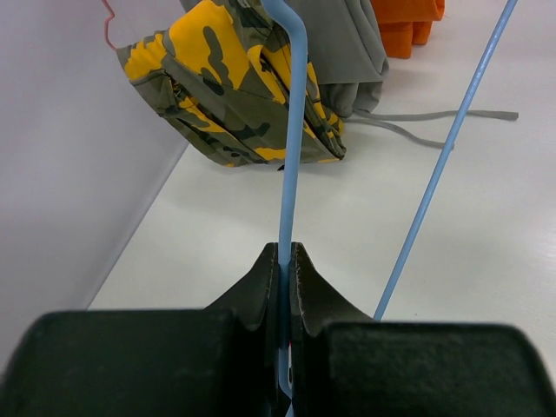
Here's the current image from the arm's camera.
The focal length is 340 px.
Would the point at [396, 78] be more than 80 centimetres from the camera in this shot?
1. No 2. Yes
1
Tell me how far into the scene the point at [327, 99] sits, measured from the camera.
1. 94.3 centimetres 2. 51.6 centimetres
2
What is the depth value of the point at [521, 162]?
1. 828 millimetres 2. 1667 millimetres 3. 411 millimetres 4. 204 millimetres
3
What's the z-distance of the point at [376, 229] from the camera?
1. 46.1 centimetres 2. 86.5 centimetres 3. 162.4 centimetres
1
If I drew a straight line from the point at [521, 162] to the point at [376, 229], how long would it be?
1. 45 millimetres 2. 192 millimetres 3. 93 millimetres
2
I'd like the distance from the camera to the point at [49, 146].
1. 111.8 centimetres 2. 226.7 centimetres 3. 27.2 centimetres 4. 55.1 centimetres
4
